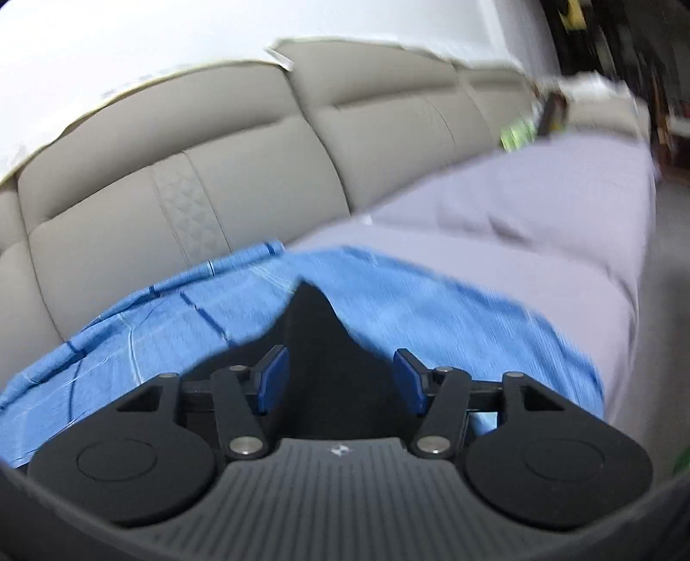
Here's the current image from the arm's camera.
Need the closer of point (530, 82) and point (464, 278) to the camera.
Of point (530, 82) and point (464, 278), the one in front from the camera's view is point (464, 278).

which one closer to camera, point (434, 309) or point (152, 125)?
Of point (434, 309) and point (152, 125), the one in front from the camera's view is point (434, 309).

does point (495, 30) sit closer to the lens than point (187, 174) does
no

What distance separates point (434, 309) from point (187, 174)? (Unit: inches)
The segment joining point (434, 309) and point (187, 174) has a length of 18.7in.

